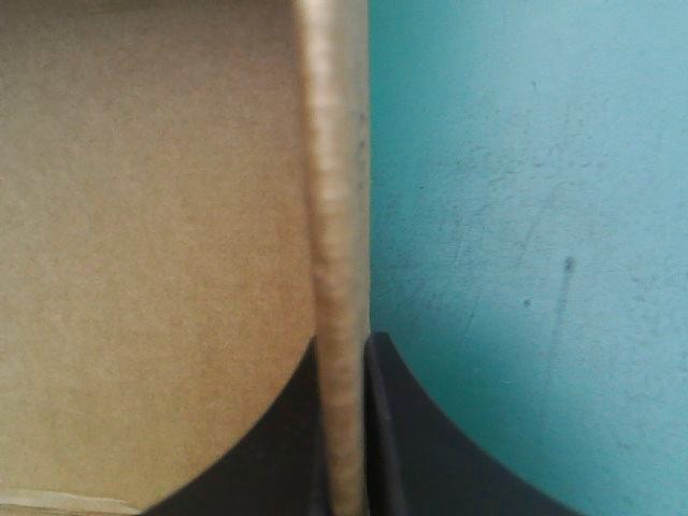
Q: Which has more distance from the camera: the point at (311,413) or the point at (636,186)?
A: the point at (636,186)
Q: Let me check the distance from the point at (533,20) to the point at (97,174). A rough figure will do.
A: roughly 38 cm
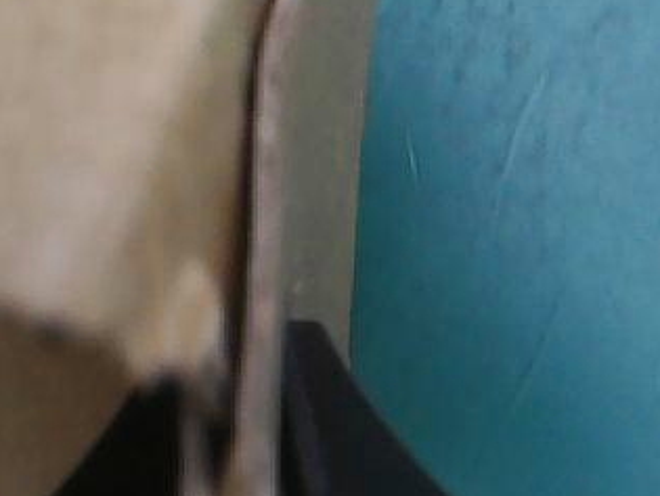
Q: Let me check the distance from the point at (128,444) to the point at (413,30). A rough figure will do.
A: roughly 18 cm
